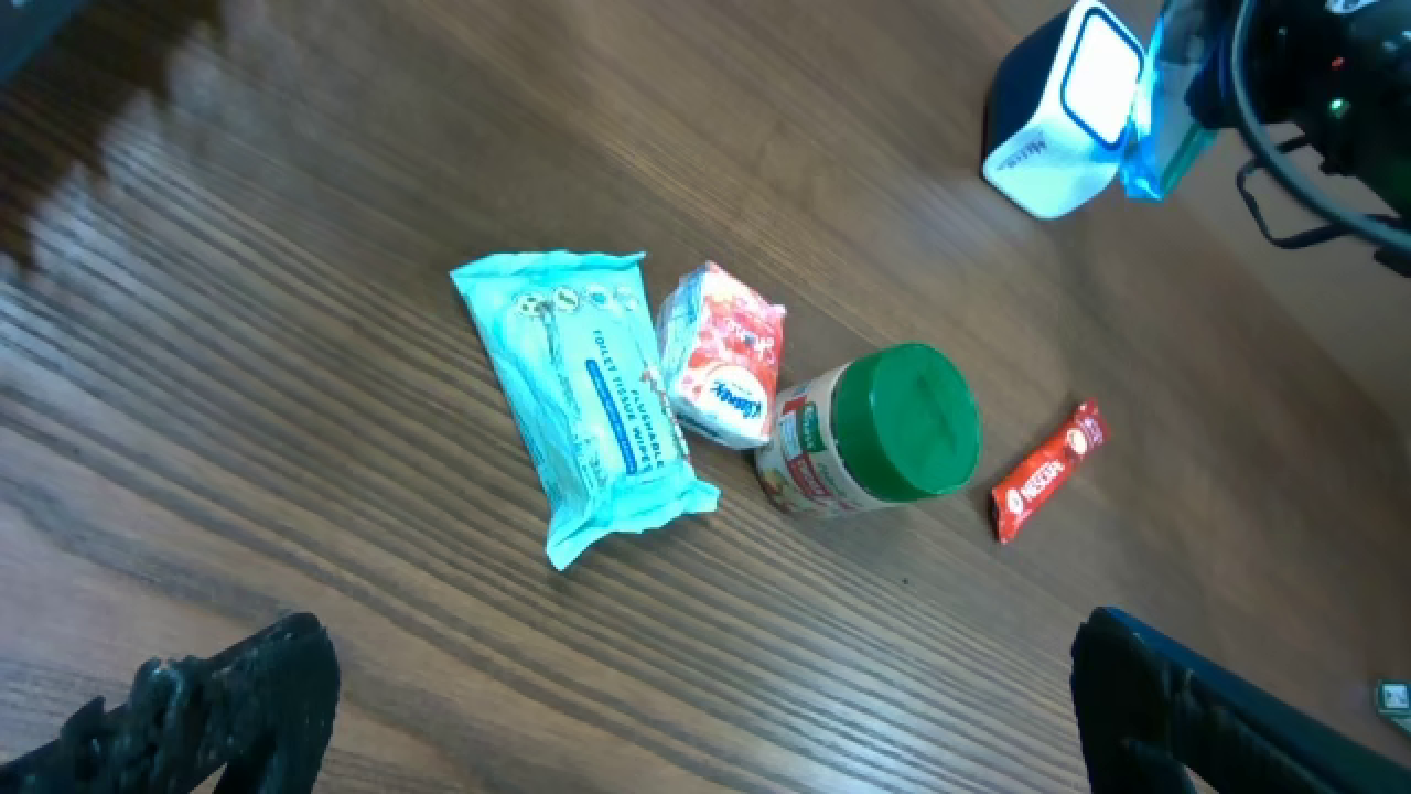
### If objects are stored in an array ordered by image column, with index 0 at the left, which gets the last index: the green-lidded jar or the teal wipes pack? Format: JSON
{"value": "the green-lidded jar"}

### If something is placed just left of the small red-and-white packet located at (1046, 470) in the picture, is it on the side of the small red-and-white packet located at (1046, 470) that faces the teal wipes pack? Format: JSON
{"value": "yes"}

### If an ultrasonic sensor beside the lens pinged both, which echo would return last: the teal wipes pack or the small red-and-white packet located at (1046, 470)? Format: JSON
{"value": "the small red-and-white packet"}

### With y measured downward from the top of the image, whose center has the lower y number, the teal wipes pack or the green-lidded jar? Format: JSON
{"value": "the teal wipes pack"}

